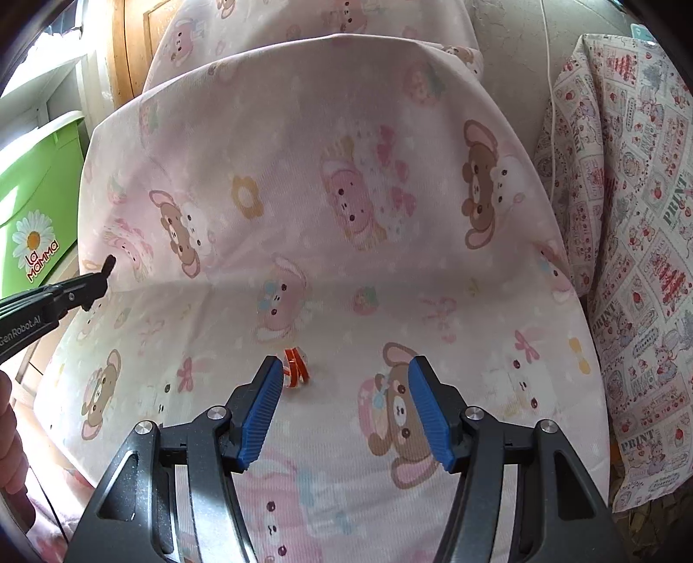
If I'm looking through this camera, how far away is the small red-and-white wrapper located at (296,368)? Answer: 16.2 cm
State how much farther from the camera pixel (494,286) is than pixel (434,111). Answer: 7.9 cm
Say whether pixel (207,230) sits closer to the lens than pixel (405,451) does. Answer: no
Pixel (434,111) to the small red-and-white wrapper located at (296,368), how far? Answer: 18.8 cm
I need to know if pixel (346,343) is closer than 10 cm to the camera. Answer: no
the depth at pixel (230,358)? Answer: 18.6 cm
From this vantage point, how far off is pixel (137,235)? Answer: 22.0 cm
